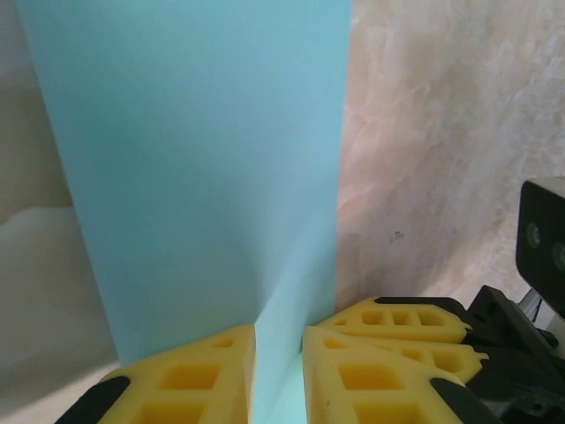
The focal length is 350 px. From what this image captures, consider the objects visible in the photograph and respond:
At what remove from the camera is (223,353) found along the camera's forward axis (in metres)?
0.073

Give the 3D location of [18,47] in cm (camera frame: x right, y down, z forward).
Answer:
(-4.6, -3.0, 6.1)

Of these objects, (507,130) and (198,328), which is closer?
(198,328)

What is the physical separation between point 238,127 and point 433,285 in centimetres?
19.4

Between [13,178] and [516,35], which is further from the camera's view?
[516,35]

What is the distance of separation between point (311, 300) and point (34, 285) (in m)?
0.096

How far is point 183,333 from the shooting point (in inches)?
4.04

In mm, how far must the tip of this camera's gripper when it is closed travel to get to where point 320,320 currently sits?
59

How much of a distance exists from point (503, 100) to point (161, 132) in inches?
8.92

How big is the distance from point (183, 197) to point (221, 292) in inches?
1.36

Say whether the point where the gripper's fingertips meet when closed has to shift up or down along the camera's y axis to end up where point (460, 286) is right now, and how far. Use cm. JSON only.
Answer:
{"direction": "down", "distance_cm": 2.2}

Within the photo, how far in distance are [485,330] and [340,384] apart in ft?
0.303

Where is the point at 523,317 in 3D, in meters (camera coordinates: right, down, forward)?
(0.094, 0.039, 0.131)

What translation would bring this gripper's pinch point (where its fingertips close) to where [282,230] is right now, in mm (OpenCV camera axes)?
(1, -29, 24)

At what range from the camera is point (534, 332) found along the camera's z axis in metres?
0.123

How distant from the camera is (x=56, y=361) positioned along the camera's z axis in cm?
8.1

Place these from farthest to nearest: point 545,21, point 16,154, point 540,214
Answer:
1. point 545,21
2. point 540,214
3. point 16,154

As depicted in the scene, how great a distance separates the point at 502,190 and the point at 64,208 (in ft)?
0.990

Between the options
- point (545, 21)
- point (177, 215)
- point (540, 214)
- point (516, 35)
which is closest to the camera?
point (177, 215)

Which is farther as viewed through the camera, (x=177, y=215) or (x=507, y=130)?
(x=507, y=130)

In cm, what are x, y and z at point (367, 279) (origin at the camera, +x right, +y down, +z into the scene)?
(4.4, 3.1, 16.9)

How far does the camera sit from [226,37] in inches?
3.32

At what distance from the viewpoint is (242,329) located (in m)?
0.086

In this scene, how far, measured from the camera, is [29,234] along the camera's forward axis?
70 mm

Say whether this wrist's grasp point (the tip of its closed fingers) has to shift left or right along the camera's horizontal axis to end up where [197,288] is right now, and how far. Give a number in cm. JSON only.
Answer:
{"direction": "left", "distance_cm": 2.4}

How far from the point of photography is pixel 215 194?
96mm

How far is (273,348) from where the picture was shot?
130 millimetres
